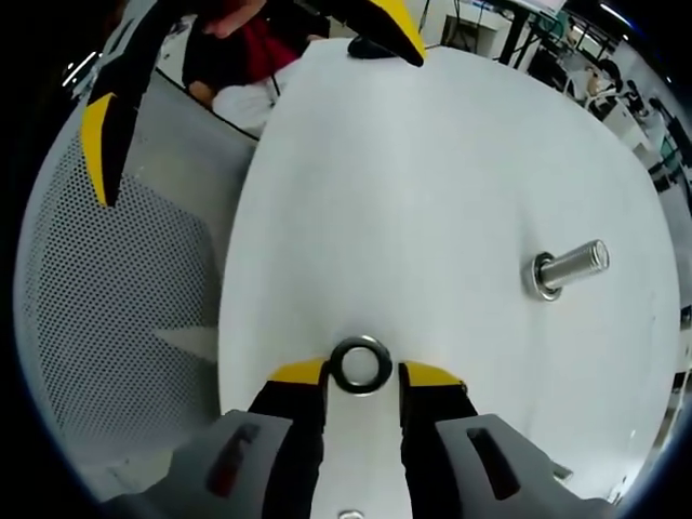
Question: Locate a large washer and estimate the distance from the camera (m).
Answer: (360, 364), 0.122 m

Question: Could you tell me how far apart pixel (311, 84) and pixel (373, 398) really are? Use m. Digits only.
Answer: 0.296

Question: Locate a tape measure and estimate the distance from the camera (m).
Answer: Tape measure not found

